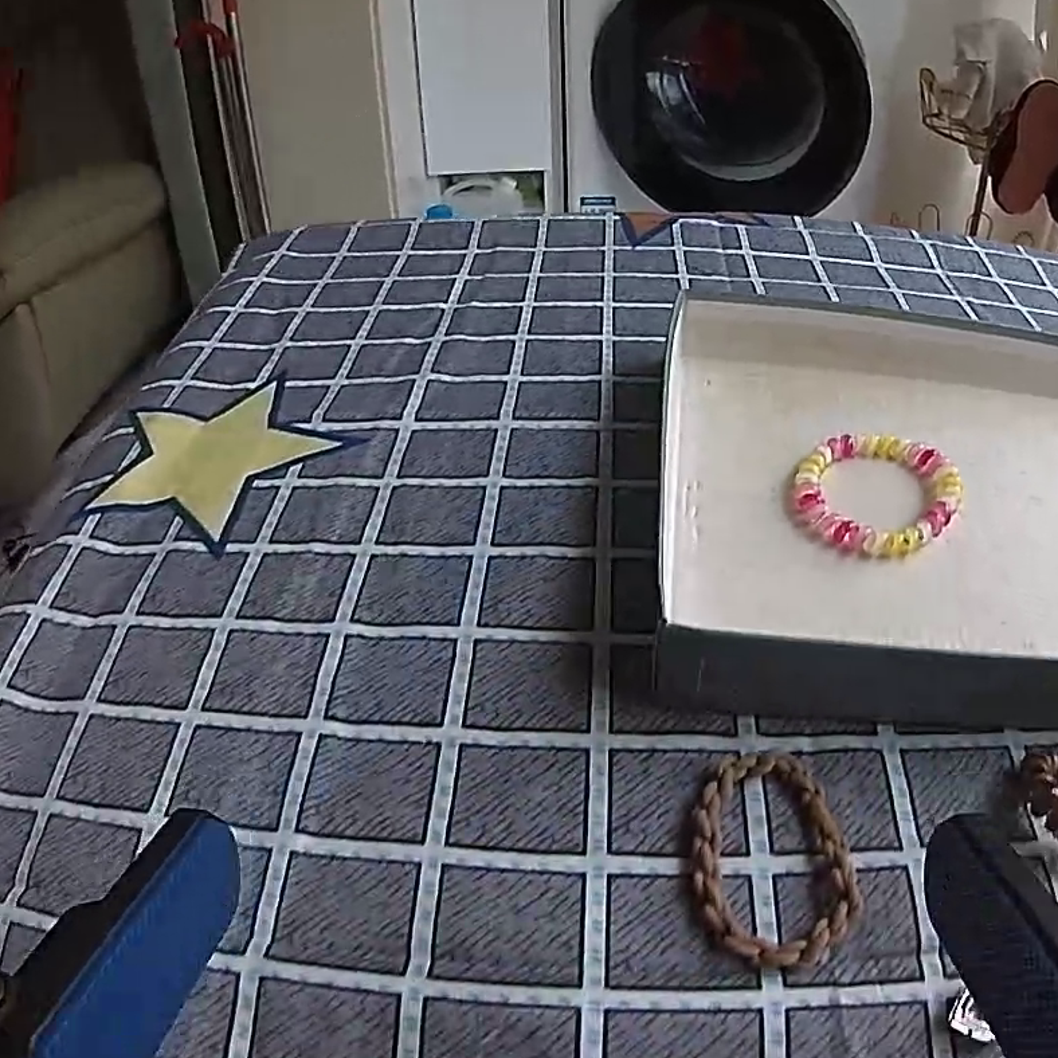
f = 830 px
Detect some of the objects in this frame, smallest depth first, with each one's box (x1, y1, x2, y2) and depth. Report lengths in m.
- brown braided bracelet: [689, 752, 863, 969], 0.199 m
- colorful beaded bracelet: [788, 434, 964, 559], 0.296 m

